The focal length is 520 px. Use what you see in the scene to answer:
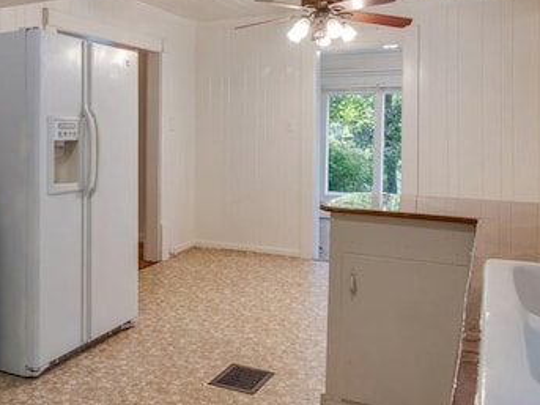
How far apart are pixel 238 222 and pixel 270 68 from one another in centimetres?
160

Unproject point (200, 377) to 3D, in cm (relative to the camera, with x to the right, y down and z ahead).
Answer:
(-35, 86, 267)

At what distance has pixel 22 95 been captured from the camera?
2444mm

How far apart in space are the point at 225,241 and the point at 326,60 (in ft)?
11.1

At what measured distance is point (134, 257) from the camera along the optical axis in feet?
10.7

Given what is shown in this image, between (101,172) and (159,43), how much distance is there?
2.19 m

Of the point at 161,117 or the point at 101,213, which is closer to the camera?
the point at 101,213

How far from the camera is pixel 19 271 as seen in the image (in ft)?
8.40

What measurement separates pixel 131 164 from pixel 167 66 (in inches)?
78.2

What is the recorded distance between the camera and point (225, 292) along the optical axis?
4.07 metres

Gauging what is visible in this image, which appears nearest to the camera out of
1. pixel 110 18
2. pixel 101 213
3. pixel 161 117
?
pixel 101 213

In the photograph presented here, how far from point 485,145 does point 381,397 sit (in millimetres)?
2977

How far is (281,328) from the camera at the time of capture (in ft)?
11.1

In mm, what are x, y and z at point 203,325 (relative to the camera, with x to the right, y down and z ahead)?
(-427, 765, 3361)

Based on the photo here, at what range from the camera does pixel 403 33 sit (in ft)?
15.3

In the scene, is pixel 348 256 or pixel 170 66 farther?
pixel 170 66

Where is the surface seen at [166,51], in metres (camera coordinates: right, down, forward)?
(-0.99, -1.44, 4.80)

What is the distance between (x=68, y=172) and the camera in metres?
2.76

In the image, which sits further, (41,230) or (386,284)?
(41,230)

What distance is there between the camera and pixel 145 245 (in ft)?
16.7

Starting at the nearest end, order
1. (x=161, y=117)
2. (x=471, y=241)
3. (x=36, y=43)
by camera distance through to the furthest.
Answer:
(x=471, y=241) → (x=36, y=43) → (x=161, y=117)

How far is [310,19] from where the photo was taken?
138 inches

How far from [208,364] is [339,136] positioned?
546 centimetres
